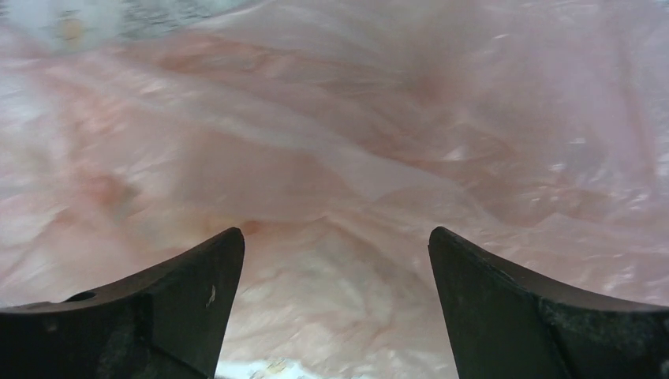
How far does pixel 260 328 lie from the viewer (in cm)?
21.9

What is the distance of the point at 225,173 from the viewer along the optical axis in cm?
20.5

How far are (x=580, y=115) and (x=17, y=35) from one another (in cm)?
32.5

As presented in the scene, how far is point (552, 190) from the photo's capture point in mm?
191

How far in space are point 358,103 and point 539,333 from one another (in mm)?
149

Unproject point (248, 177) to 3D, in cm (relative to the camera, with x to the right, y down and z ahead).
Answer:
(-5.4, -1.0, 20.4)

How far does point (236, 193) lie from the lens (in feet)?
0.677

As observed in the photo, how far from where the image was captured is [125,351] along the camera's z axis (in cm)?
6.8

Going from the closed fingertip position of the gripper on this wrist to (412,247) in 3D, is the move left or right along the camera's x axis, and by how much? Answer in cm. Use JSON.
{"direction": "right", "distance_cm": 4.5}

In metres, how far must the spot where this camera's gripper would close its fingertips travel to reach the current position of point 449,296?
0.052

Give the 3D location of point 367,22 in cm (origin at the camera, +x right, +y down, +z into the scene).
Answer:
(1.6, -9.3, 18.4)

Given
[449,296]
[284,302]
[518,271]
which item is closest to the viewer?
[518,271]

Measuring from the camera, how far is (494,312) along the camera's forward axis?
0.088 m

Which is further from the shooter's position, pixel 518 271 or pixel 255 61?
pixel 255 61

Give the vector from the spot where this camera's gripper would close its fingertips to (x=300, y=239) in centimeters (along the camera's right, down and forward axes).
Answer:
(-2.1, 1.0, 5.8)

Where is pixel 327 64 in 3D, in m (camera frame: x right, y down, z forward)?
(-0.006, -0.072, 0.189)

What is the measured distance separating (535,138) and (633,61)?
2.39 inches

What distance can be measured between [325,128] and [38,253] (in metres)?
0.208

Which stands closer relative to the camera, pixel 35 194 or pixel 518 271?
pixel 518 271

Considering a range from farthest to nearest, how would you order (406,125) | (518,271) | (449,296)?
1. (406,125)
2. (449,296)
3. (518,271)

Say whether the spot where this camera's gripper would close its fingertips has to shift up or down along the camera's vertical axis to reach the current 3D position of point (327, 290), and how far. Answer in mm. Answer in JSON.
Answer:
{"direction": "down", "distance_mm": 41}

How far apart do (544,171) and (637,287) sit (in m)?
0.088

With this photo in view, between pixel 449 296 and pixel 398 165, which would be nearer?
pixel 449 296

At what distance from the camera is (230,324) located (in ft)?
0.722

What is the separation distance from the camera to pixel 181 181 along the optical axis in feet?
0.681

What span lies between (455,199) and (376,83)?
8.0cm

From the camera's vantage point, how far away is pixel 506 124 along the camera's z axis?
0.614 ft
